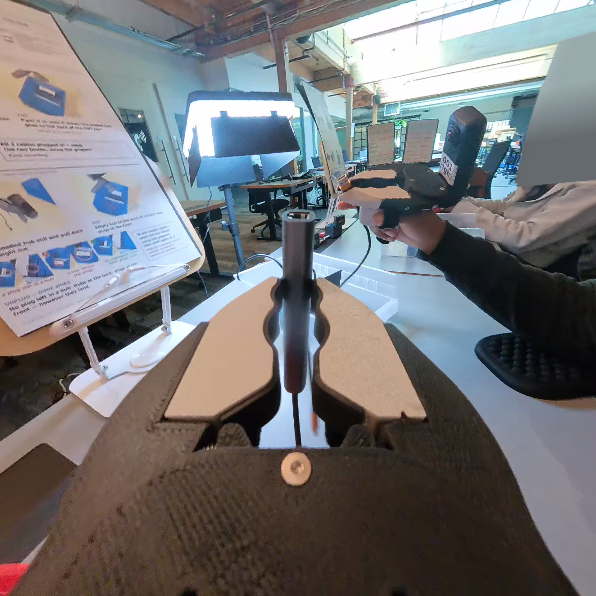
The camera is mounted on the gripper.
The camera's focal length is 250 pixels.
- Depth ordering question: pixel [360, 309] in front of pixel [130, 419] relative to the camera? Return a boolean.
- false
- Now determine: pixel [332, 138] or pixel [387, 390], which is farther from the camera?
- pixel [332, 138]
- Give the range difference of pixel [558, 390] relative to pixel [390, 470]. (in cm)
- 28.9 centimeters
